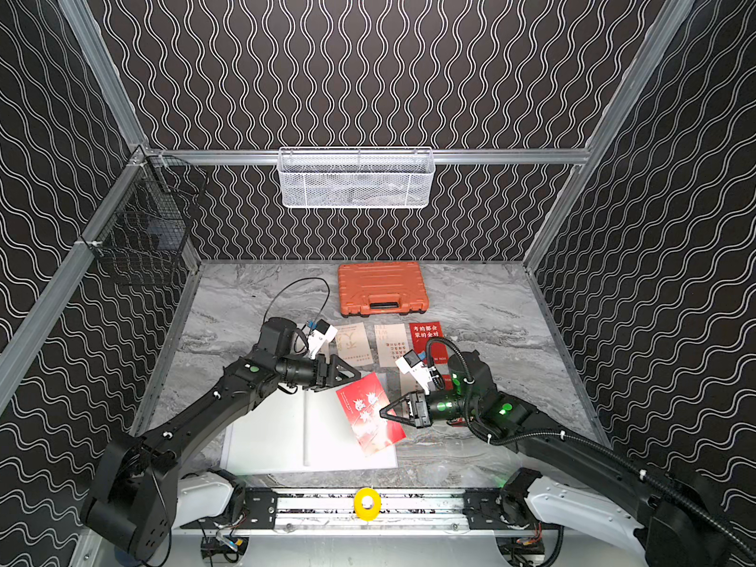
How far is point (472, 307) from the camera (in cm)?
112.0
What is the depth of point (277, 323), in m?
0.67
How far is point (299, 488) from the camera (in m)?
0.80
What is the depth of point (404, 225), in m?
1.17
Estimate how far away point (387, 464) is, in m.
0.82
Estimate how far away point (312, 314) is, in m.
1.10
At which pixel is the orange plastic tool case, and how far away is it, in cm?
(373, 289), 110.4 cm
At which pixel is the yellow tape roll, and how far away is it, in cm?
(364, 514), 75.0 cm
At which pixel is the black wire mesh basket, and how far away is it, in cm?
(142, 237), 95.8 cm
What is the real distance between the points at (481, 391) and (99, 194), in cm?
90.2
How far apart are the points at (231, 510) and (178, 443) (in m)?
0.30
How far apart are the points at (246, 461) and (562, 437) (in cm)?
66.1
